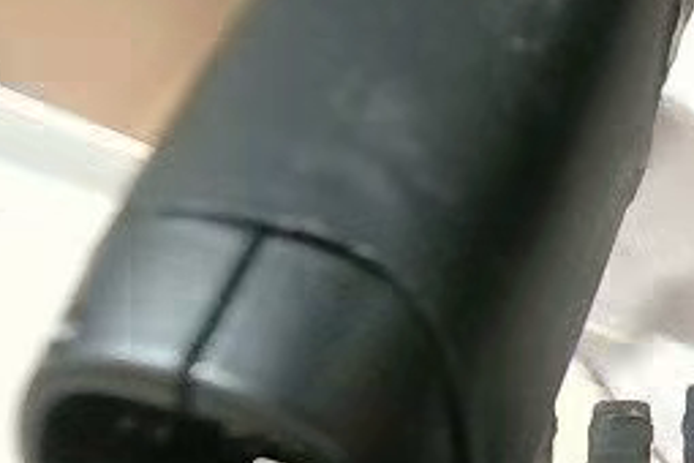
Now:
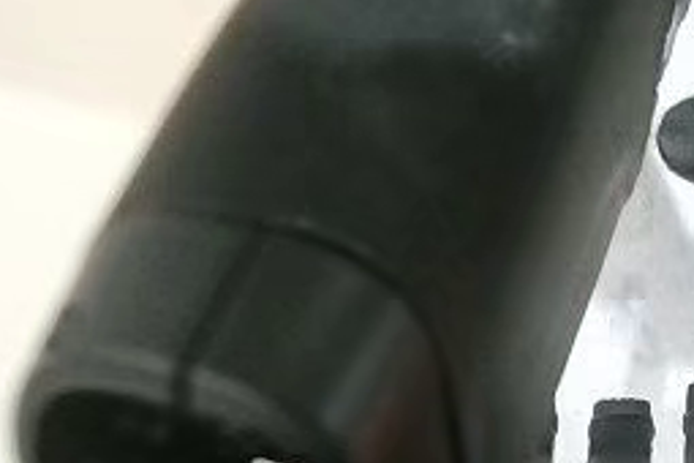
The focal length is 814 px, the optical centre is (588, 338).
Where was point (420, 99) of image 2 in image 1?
on the gripper
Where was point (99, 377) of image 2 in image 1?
on the gripper
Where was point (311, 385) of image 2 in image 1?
on the gripper
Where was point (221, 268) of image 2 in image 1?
on the gripper
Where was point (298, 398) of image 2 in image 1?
on the gripper
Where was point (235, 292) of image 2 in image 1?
on the gripper
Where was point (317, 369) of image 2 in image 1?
on the gripper
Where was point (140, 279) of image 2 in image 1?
on the gripper
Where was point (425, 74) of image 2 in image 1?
on the gripper
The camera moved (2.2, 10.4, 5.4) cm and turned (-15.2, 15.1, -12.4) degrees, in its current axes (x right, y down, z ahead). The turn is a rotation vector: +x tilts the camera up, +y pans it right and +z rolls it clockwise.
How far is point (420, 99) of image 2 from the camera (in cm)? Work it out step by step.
Same point in image 1: it moves with the camera, so can't triangulate
Depth by eye ≈ 5.7 cm
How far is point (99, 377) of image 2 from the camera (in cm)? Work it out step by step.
Same point in image 1: it moves with the camera, so can't triangulate
Depth by eye ≈ 4.9 cm
